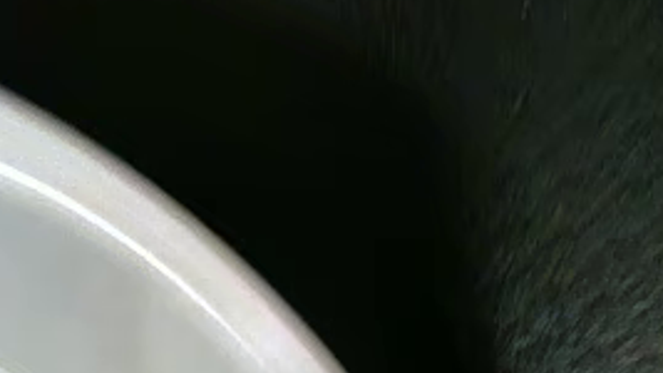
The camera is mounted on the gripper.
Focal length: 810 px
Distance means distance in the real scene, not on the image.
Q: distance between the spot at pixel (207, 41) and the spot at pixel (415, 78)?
They're about 1.0 inches apart.
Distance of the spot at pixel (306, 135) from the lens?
Looks like 3.8 inches.
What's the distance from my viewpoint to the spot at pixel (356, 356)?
3.9 inches or so.
